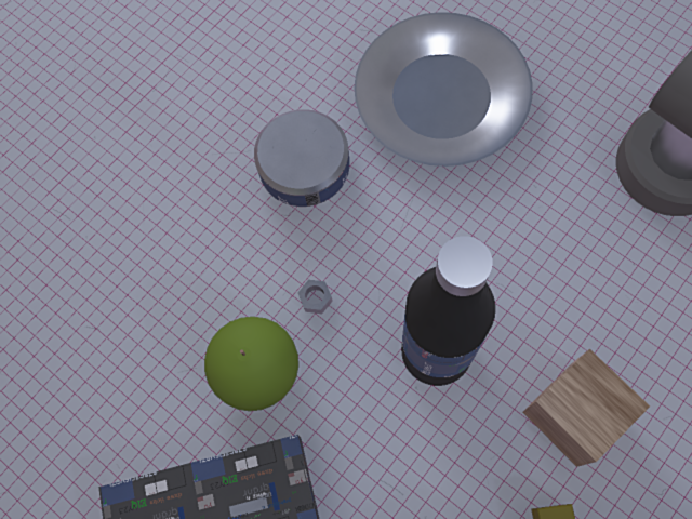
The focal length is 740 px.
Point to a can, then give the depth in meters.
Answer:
(302,158), 0.651 meters

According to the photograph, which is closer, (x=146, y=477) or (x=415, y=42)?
(x=146, y=477)

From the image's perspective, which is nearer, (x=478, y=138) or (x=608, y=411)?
(x=608, y=411)

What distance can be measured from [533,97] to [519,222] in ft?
0.423

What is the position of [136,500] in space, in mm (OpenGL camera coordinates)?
(-162, -187, -572)

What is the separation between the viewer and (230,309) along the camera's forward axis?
0.645 metres

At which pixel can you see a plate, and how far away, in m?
(443, 89), 0.703 m

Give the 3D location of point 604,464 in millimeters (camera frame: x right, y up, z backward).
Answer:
(206, -163, -587)

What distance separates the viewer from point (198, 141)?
2.302 ft

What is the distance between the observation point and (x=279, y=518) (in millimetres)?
562

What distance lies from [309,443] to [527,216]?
10.84 inches

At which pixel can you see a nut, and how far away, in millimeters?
[310, 288], 638 millimeters

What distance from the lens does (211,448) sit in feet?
1.990

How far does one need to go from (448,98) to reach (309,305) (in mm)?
241

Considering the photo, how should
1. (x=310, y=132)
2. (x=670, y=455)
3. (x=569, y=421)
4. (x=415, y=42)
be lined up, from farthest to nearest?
(x=415, y=42)
(x=310, y=132)
(x=670, y=455)
(x=569, y=421)

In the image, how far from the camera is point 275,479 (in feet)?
1.876

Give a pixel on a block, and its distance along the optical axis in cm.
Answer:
(586, 410), 54.4 cm

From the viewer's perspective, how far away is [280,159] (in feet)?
2.138

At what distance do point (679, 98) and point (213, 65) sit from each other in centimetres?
42.7

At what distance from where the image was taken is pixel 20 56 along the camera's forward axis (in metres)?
0.743

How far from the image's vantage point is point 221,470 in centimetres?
57.6
